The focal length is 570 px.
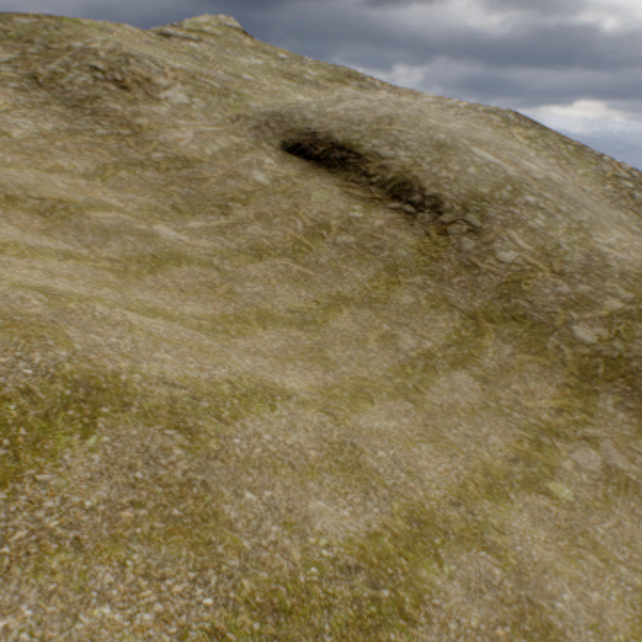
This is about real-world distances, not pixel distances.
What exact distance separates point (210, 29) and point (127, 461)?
52.8 m

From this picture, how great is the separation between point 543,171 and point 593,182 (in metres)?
7.69

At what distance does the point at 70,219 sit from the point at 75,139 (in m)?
7.55

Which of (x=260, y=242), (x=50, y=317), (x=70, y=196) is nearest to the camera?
(x=50, y=317)

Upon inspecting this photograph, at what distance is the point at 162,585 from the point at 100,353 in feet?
10.5

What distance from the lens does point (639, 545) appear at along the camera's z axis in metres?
10.6

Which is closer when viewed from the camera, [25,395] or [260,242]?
[25,395]

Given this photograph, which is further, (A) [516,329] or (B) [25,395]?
(A) [516,329]

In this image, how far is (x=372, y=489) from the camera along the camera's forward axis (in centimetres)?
824

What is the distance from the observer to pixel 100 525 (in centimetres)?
533

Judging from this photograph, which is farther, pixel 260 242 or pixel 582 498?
pixel 260 242

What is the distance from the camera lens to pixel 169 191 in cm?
1888

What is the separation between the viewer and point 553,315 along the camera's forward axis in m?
17.0

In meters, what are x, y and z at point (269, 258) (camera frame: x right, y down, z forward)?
(-1.56, -1.87, 16.86)

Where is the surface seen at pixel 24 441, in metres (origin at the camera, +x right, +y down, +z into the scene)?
(-3.00, 1.21, 5.65)

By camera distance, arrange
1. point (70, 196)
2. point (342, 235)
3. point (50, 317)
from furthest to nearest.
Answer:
point (342, 235)
point (70, 196)
point (50, 317)

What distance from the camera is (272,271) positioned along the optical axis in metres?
16.2

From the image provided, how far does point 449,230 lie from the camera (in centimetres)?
1984

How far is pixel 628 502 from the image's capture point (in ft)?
38.8

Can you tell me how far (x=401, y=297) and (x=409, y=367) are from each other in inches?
140

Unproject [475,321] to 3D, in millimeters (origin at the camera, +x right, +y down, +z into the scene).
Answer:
(4412, -21, 16506)

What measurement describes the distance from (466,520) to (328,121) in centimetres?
2042

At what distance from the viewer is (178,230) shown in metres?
16.5
